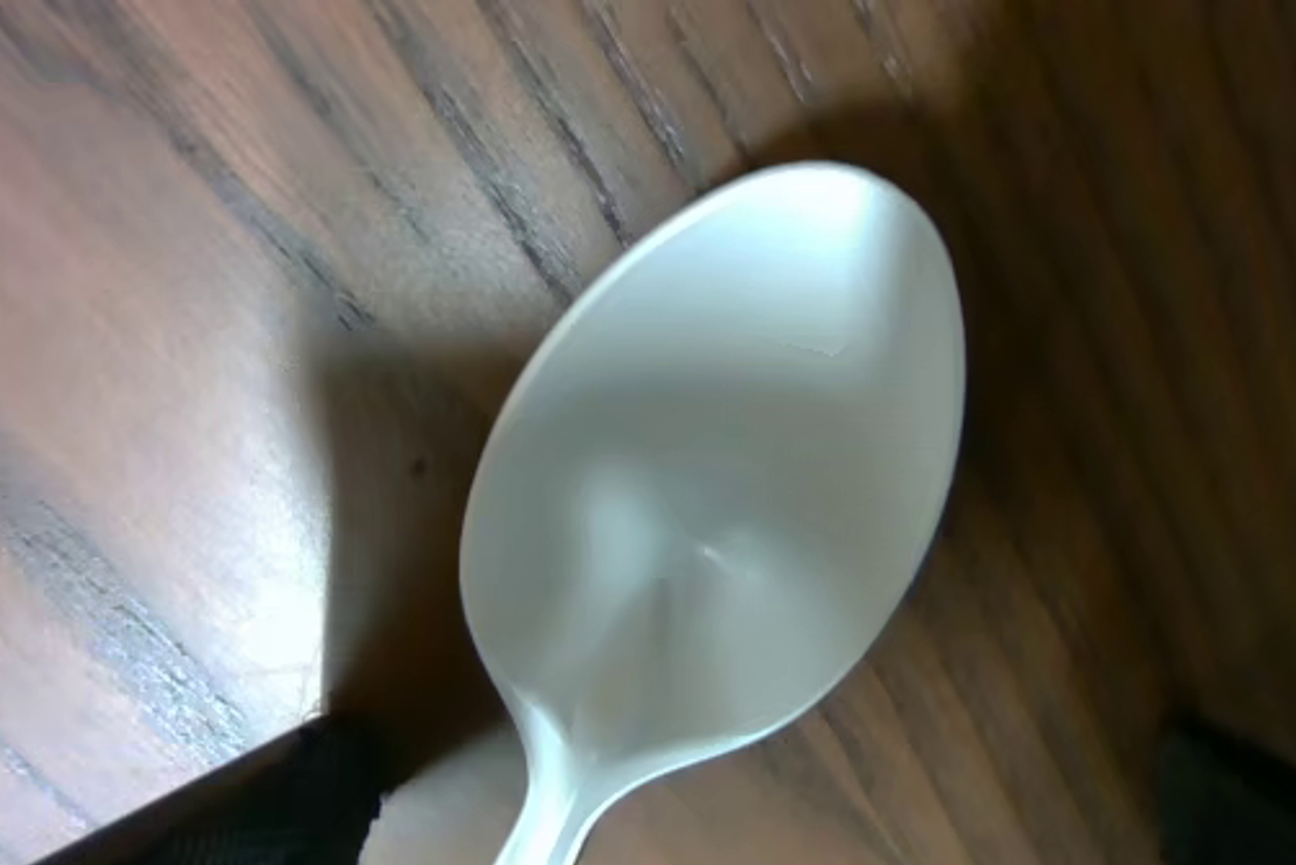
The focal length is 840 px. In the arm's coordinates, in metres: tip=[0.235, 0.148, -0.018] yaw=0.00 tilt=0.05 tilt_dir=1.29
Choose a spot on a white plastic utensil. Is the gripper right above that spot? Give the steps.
White plastic utensil: at (713, 473)
Where the gripper would land: (743, 762)
Offset right in the image: about -0.003 m
Offset up in the image: about 0.039 m
Image right, in the arm's axes = (cos(yaw), sin(yaw)) = (cos(0.00), sin(0.00)) = (1.000, 0.000)
Image up, in the arm's axes = (-sin(yaw), cos(yaw)) = (0.000, 1.000)
Move = offset right * image right + offset up * image up = -0.003 * (1.000, 0.000) + 0.039 * (0.000, 1.000) = (-0.003, 0.039) m
New position = tip + move = (0.235, 0.148) + (-0.003, 0.039) = (0.232, 0.187) m
Length of the move = sqrt((-0.003)^2 + 0.039^2) = 0.039 m
Lined up (within 0.02 m)? 0.039 >= 0.02, so no
